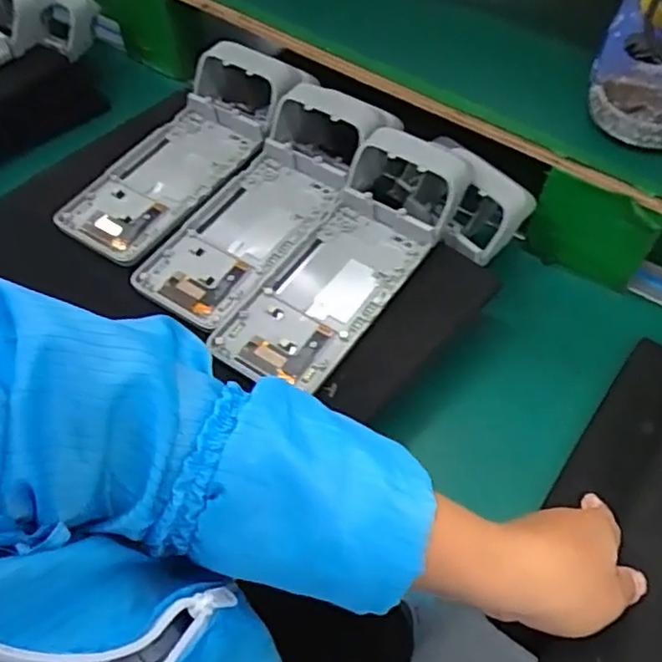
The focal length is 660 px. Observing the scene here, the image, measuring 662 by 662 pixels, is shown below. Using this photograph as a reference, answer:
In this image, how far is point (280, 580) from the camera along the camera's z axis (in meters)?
0.295

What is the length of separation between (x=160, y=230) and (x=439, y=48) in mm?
356

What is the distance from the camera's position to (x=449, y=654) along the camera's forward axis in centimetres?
108.5

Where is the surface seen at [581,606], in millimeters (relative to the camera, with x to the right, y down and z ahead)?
(115, 127, 306)

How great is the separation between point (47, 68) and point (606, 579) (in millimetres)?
646

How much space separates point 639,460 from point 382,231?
232 millimetres

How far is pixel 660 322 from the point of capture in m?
0.506

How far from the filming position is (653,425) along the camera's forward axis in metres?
0.446

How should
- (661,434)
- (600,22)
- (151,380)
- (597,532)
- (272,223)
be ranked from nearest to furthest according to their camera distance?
1. (151,380)
2. (597,532)
3. (661,434)
4. (272,223)
5. (600,22)

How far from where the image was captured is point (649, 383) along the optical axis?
1.539 ft

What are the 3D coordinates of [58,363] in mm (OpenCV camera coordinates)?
(-105, 12, 256)

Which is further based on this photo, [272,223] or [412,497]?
[272,223]

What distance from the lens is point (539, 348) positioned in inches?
19.32

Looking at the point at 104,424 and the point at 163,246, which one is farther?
the point at 163,246

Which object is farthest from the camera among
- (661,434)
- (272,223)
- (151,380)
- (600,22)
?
(600,22)

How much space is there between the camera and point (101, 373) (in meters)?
0.262

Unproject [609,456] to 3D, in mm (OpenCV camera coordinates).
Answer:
(185, 83, 440)

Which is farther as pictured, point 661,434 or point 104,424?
point 661,434

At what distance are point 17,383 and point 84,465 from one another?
0.142ft

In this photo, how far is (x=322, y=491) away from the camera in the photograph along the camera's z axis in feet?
0.924

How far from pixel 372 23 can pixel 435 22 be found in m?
0.081

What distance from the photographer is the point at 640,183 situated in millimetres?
458

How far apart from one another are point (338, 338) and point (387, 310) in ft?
0.133
